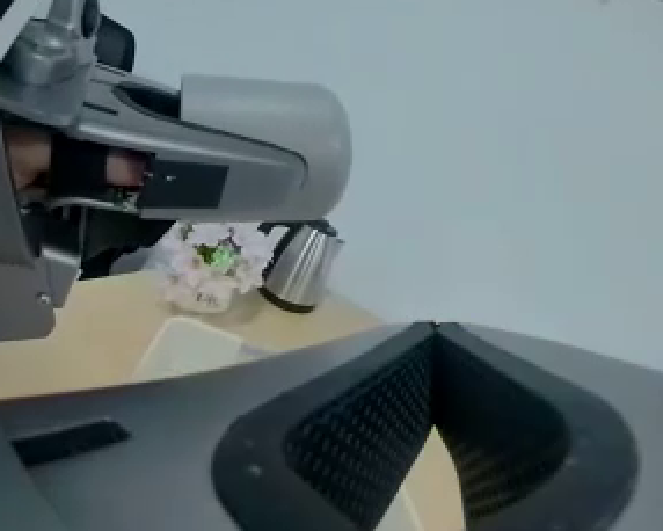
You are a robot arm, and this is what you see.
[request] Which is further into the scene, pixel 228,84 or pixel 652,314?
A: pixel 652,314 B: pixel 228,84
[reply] A: pixel 652,314
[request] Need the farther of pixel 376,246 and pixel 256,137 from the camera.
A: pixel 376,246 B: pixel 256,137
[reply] A: pixel 376,246
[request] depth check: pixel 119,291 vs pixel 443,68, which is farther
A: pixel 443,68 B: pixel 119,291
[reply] A: pixel 443,68
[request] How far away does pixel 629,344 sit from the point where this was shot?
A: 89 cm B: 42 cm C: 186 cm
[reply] A: 89 cm
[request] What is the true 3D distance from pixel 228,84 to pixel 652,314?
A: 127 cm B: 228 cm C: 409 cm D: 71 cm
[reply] A: 127 cm
